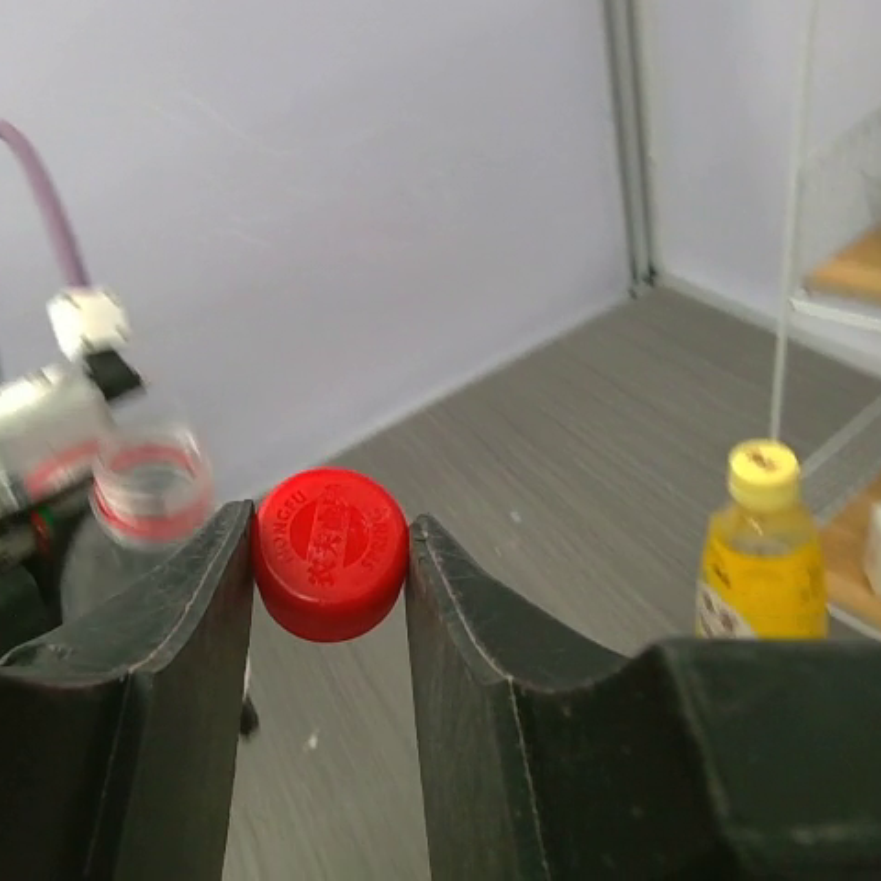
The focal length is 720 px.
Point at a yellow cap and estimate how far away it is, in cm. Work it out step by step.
Pixel: (762, 468)
Opposite edges: (764, 441), (764, 511)
Size in pixels = 511 - 441 = 70 px
Actual size ~ 3.4 cm
Depth = focal length * actual size / size in pixels = 720 * 3.4 / 70 = 35.0 cm
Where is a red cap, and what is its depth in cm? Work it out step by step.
Pixel: (333, 533)
Opposite edges: (331, 468), (331, 641)
Size in pixels = 641 - 468 = 173 px
Actual size ~ 3.2 cm
Depth = focal length * actual size / size in pixels = 720 * 3.2 / 173 = 13.3 cm
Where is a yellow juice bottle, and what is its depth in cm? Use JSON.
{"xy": [762, 582], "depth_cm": 36.4}
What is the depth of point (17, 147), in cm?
63.2
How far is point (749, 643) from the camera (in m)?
0.034
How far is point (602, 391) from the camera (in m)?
0.760
